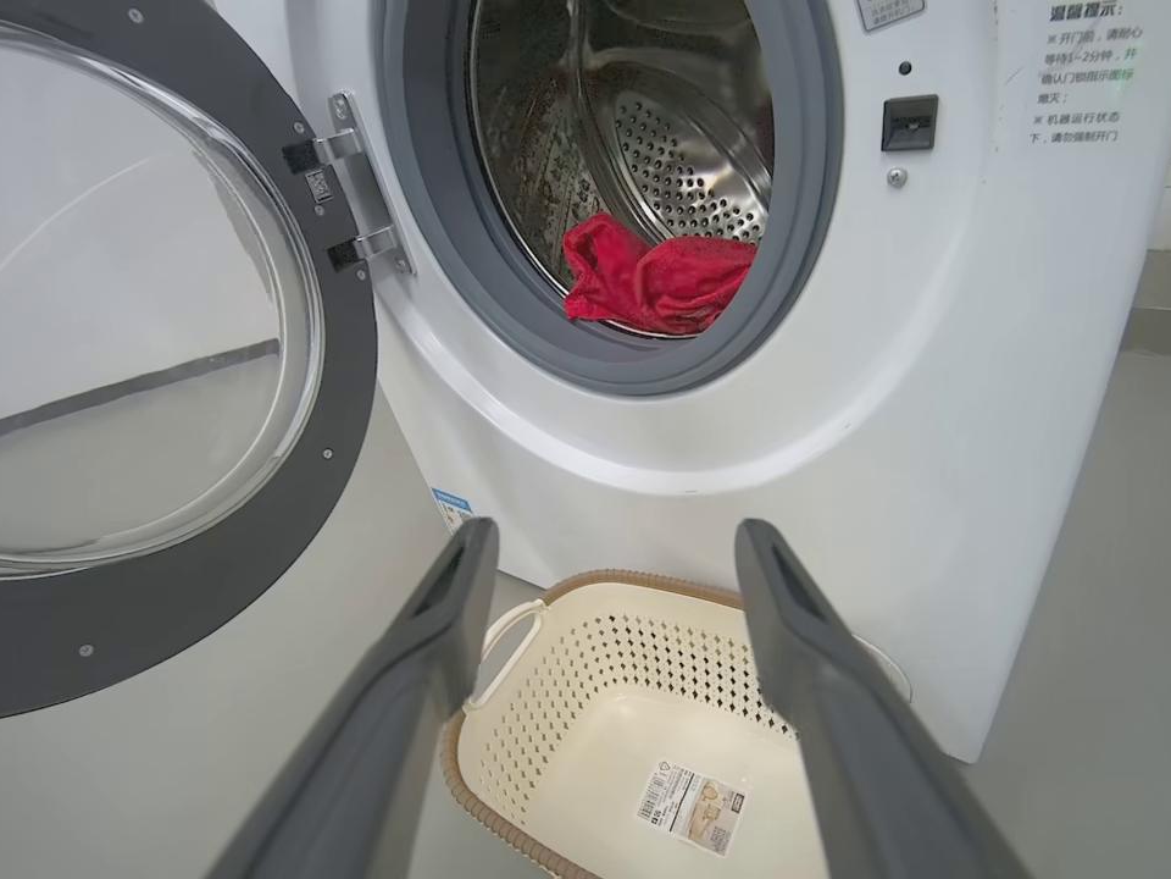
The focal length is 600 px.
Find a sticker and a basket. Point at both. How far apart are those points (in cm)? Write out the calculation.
Sticker: at (692, 807), depth ≈ 47.9 cm
Basket: at (622, 761), depth ≈ 52.3 cm
Difference across the image ≈ 5.6 cm
Depth difference = 52.3 - 47.9 = 4.4 cm
Total distance = √(difference across the image² + depth difference²) = √(5.6² + 4.4²) = 7.1 cm
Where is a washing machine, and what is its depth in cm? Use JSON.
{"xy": [876, 394], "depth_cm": 33.0}
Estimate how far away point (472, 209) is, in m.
0.509
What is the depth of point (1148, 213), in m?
0.220
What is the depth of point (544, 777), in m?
0.518
